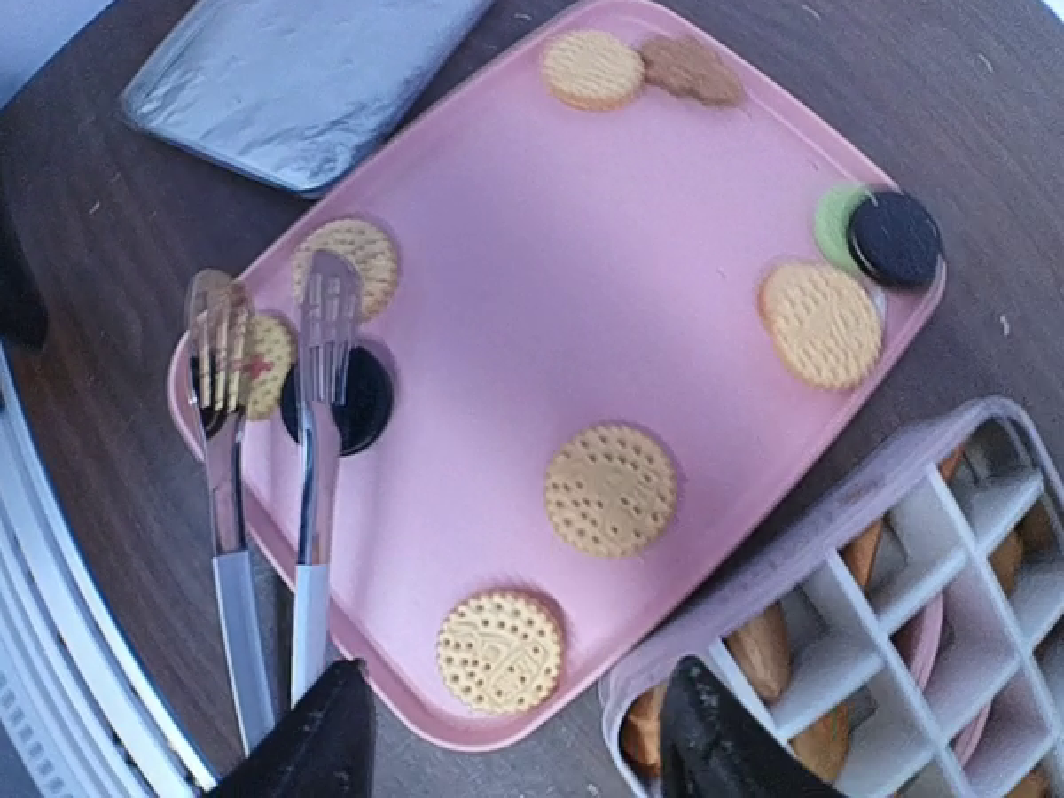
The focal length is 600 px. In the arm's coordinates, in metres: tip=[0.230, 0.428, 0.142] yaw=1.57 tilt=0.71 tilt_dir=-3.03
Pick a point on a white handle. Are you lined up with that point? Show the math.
White handle: pixel (312, 577)
Spot straight below the gripper: (546, 613)
Error right in the picture ≈ -0.082 m
Error up in the picture ≈ 0.013 m
Picture right, in the arm's axes = (cos(yaw), sin(yaw)) = (cos(1.57), sin(1.57)) = (0.001, 1.000)
Picture up, in the arm's axes = (-sin(yaw), cos(yaw)) = (-1.000, 0.001)
Move = error right × picture right + error up × picture up = -0.082 × (0.001, 1.000) + 0.013 × (-1.000, 0.001) = (-0.013, -0.082) m
Goal = tip + move = (0.230, 0.428) + (-0.013, -0.082) = (0.217, 0.346) m
Length of the move = √((-0.013)² + (-0.082)²) = 0.083 m
Lined up (within 0.02 m)? 0.083 ≥ 0.02, so no
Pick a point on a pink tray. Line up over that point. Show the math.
Pink tray: pixel (589, 252)
Spot straight below the gripper: (546, 613)
Error right in the picture ≈ 0.022 m
Error up in the picture ≈ 0.141 m
Picture right, in the arm's axes = (cos(yaw), sin(yaw)) = (cos(1.57), sin(1.57)) = (0.001, 1.000)
Picture up, in the arm's axes = (-sin(yaw), cos(yaw)) = (-1.000, 0.001)
Move = error right × picture right + error up × picture up = 0.022 × (0.001, 1.000) + 0.141 × (-1.000, 0.001) = (-0.141, 0.022) m
Goal = tip + move = (0.230, 0.428) + (-0.141, 0.022) = (0.089, 0.450) m
Length of the move = √((-0.141)² + 0.022²) = 0.143 m
Lined up before moving (within 0.02 m)? 0.143 ≥ 0.02, so no
